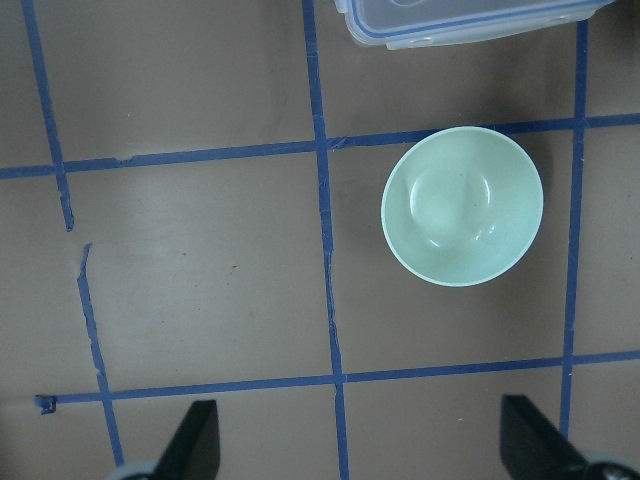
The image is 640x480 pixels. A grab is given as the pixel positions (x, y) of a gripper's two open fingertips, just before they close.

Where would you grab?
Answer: [[407, 276], [441, 222]]

